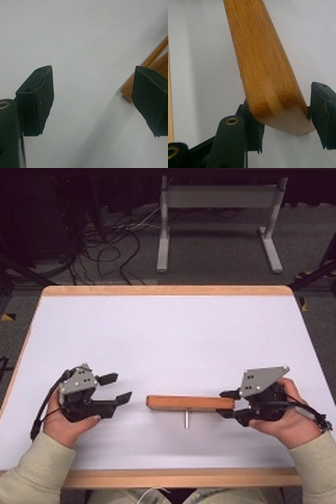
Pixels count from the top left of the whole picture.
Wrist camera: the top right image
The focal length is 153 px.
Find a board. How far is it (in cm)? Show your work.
Pixel: (263, 59)
Endpoints: (241, 76), (287, 58)
Apparent size = sqrt((287 - 241)^2 + (76 - 58)^2) = 49 px
Actual size ≈ 2.3 cm
Depth = focal length * actual size / apparent size = 153 * 2.3 / 49 = 7.2 cm
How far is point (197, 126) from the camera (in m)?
0.161
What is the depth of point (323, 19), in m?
0.259
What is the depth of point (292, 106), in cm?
6.6
